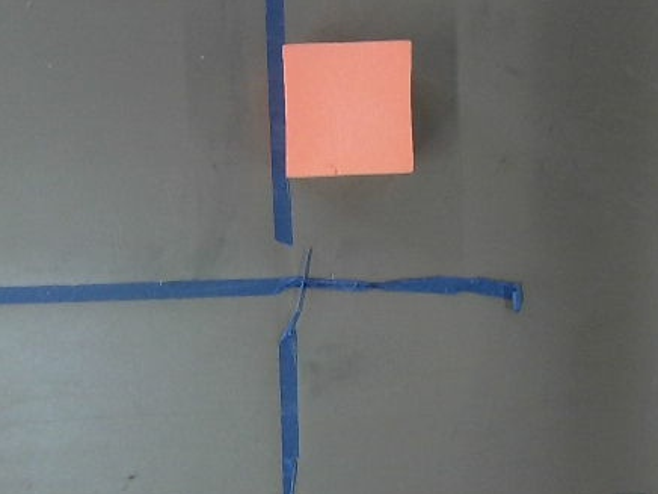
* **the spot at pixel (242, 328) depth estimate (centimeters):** 40.0
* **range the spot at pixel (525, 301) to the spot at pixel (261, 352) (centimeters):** 15.5
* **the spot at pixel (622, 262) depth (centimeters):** 40.0
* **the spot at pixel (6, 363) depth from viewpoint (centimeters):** 39.9
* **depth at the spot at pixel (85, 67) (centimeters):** 38.1
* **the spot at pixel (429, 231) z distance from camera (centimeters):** 39.6
